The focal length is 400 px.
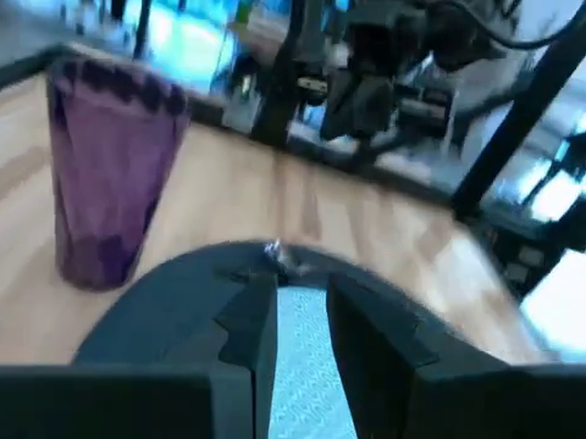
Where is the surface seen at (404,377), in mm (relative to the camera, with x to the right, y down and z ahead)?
(18, 26, 66)

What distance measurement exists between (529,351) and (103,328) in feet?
1.494

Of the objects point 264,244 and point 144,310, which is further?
point 264,244

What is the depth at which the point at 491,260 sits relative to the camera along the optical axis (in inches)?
25.08

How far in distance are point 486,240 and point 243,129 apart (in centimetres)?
48.7

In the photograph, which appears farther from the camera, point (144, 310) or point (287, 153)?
point (287, 153)

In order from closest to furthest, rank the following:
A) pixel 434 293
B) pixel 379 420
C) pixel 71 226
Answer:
pixel 379 420 → pixel 71 226 → pixel 434 293

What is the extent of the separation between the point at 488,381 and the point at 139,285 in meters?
0.321

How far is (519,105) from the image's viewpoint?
0.620 metres

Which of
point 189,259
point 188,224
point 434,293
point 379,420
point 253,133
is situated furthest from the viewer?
point 253,133

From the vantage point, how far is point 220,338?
0.218 feet

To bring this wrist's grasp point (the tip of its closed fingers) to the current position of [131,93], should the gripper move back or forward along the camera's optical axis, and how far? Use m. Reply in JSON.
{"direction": "forward", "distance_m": 0.154}

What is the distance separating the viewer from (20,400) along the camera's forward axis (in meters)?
0.032

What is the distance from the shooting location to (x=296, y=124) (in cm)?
67.0

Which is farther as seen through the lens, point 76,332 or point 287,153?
point 287,153

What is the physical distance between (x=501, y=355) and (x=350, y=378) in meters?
0.424

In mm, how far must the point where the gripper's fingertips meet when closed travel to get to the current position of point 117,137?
182

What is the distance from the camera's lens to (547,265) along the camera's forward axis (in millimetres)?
766

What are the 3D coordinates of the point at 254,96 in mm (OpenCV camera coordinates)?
(-66, -207, 666)

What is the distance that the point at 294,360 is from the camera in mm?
305

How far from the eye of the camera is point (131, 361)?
0.879ft

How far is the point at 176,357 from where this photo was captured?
62 millimetres

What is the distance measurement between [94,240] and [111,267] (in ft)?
0.102

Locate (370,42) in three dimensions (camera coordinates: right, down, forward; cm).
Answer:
(7.3, -16.9, 38.2)

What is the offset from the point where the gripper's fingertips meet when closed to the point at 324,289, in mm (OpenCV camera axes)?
(26, 50, 287)

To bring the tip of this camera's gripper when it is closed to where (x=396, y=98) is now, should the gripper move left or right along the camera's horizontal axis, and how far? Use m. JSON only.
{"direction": "right", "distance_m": 0.097}

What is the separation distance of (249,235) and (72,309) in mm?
207
